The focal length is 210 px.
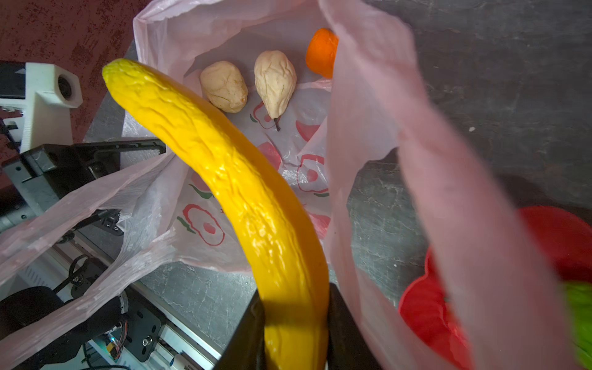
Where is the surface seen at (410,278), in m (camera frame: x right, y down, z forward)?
(0.155, 0.121, 0.273)

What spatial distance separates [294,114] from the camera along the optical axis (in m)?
0.344

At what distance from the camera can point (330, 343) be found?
0.201ft

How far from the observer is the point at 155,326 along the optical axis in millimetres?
341

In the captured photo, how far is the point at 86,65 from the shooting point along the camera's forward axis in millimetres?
446

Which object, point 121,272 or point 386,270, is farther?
point 386,270

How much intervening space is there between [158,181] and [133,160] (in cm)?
4.5

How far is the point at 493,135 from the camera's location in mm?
275

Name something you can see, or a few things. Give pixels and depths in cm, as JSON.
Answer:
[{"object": "yellow banana", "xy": [230, 179], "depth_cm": 7.6}, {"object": "red flower-shaped plate", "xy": [422, 307], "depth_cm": 24.3}]

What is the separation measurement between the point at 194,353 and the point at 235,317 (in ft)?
0.290

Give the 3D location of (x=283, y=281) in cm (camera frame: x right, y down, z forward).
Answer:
(-0.3, 3.3, 7.1)

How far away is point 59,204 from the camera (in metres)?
0.139

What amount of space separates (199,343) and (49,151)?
311 mm

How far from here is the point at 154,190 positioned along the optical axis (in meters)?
0.196

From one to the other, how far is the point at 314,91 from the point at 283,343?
0.332 m

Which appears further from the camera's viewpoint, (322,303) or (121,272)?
(121,272)

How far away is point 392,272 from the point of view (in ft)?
0.915

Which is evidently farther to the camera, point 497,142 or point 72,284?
point 72,284
